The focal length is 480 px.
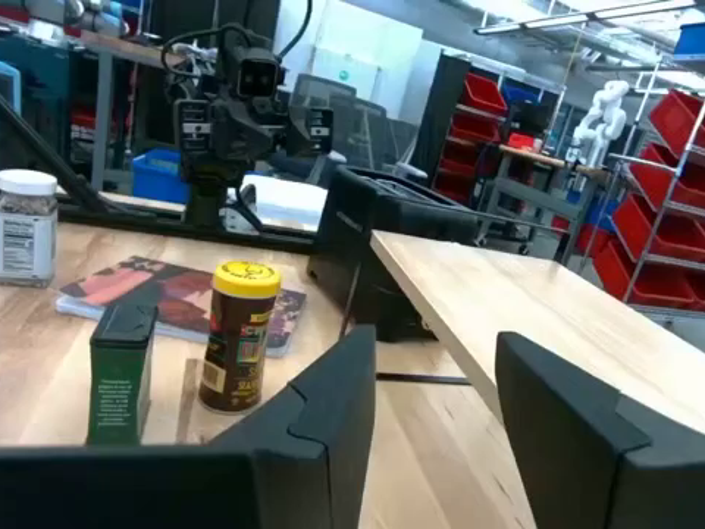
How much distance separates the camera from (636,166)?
2756 mm

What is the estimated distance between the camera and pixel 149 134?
107.67 inches

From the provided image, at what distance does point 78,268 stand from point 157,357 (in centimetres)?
20.3

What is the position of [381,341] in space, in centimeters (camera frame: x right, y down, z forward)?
(3.4, 8.9, 54.8)

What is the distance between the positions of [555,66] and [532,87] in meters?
0.468

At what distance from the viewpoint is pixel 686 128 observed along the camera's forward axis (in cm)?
244.1

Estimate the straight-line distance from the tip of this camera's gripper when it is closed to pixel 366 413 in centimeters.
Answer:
3.1

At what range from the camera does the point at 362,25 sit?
4.150 metres

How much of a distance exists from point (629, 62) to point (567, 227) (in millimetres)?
1934

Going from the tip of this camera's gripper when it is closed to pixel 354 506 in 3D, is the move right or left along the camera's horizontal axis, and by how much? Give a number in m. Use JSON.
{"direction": "left", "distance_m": 0.020}

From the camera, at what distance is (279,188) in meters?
1.861

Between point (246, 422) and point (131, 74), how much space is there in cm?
302.5

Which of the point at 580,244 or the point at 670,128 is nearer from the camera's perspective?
the point at 670,128

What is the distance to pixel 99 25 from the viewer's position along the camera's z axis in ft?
7.677

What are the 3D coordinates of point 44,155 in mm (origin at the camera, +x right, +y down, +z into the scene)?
(-396, -141, 650)

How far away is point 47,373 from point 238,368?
14.8 cm

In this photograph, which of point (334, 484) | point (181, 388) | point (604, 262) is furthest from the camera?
point (604, 262)

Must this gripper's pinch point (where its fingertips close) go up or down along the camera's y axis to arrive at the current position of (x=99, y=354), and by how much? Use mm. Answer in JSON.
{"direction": "down", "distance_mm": 34}

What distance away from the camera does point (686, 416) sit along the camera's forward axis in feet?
0.713

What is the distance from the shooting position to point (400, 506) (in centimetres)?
32.2

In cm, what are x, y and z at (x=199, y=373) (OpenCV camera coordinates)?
(-13.0, 9.4, 41.9)

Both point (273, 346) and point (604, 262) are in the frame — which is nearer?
point (273, 346)

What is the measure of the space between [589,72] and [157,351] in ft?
17.101

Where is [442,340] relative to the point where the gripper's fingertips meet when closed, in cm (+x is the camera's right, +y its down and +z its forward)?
(2.8, 2.2, 14.5)

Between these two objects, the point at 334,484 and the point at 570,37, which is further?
the point at 570,37

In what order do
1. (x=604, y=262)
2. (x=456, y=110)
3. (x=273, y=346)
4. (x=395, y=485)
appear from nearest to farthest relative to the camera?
(x=395, y=485), (x=273, y=346), (x=604, y=262), (x=456, y=110)

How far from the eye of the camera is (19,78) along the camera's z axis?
2180 millimetres
